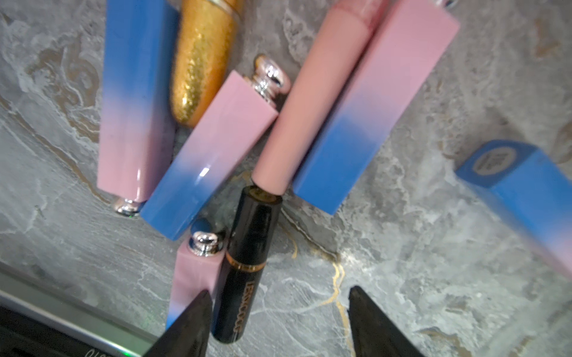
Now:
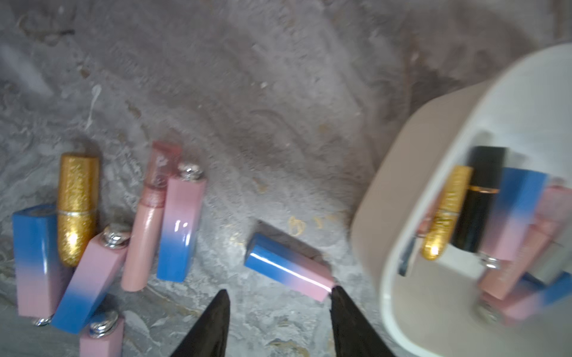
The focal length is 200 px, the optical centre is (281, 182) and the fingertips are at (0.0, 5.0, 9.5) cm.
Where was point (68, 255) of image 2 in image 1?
[187, 96]
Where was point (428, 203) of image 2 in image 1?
out of view
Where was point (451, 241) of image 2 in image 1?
out of view
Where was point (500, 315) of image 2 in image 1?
out of view
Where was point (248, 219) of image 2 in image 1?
[485, 112]
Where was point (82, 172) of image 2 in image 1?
out of view
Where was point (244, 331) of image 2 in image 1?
[391, 304]
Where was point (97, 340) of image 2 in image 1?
[201, 259]
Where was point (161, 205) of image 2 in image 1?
[371, 23]
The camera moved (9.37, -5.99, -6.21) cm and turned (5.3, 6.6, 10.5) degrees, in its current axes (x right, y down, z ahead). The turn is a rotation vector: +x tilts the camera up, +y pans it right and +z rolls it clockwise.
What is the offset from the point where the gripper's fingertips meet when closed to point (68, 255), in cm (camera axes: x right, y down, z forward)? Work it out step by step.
Same point in image 1: (187, 96)
Lens distortion: small
With the camera's turn undone = (187, 96) rotated by (-5.3, -6.6, -10.5) degrees = (147, 133)
Parallax in y = 133 − 255 = -122 px
Pixels from centre = 133 − 182 = -49 px
Depth = (focal length × move down − pixels from centre × move ahead) ÷ parallax = (200 × (-5.99) − (-49) × (-6.21)) ÷ (-122) = (-1198 − 304.29) ÷ (-122) = -1502.29 ÷ (-122) = 12.3 cm
Right of the camera ≈ -13.1 cm
Down from the camera ≈ 4.2 cm
From the fingertips = (right, down, depth) − fingertips = (-13.1, 4.2, 12.3) − (0.0, 5.0, 9.5) = (-13.1, -0.8, 2.8) cm
Between the fingers? no
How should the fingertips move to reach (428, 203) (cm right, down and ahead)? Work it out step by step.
Same point in image 1: out of view, so can't triangulate
Depth ≈ 9.3 cm
Right of the camera = (x − centre x) × depth ÷ focal length = (428 − 281) × 9.3 ÷ 200 = 6.8 cm
Down from the camera = (y − centre y) × depth ÷ focal length = (203 − 182) × 9.3 ÷ 200 = 1.0 cm
From the fingertips = (right, down, depth) − fingertips = (6.8, 1.0, 9.3) − (0.0, 5.0, 9.5) = (6.8, -4.0, -0.2) cm
Between the fingers? no
